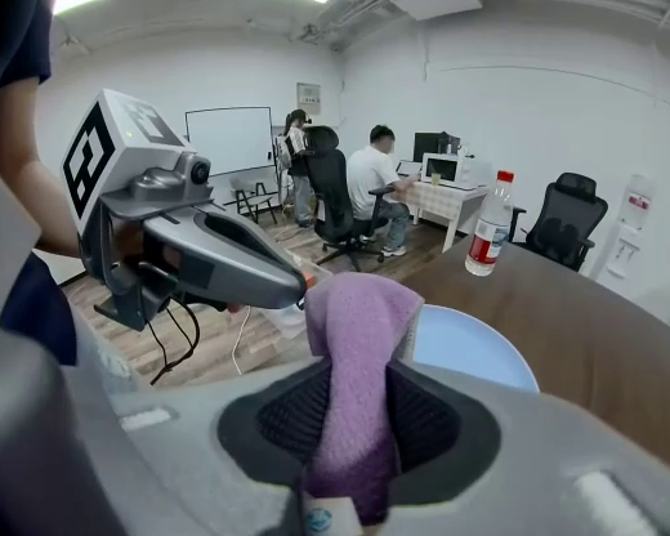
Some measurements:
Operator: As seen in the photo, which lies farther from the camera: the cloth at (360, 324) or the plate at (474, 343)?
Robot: Comparing the plate at (474, 343) and the cloth at (360, 324), the more distant object is the plate.
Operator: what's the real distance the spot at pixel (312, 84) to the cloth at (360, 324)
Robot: The distance of the spot at pixel (312, 84) from the cloth at (360, 324) is about 4.33 metres.
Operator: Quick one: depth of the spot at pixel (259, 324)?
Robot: By my estimate, the spot at pixel (259, 324) is 1.32 metres from the camera.
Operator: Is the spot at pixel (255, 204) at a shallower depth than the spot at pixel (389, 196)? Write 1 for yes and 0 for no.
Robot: 0
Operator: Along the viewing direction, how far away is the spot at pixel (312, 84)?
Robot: The spot at pixel (312, 84) sits 2.76 metres from the camera.
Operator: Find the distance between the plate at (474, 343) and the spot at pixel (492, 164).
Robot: The spot at pixel (492, 164) lies at a distance from the plate at (474, 343) of about 2.58 metres.
